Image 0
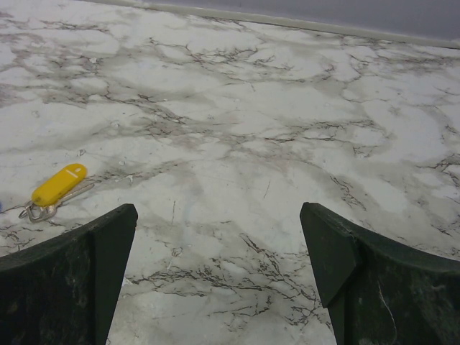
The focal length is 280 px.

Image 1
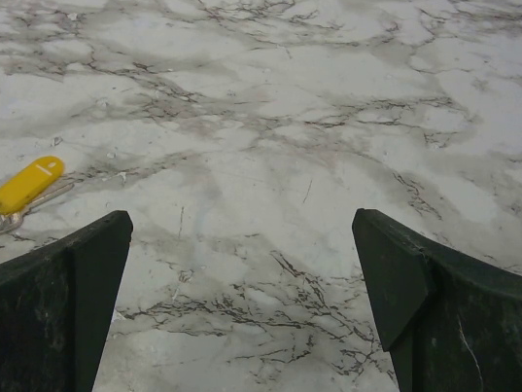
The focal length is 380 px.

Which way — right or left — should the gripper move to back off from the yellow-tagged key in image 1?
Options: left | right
right
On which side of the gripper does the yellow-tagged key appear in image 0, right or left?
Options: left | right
left
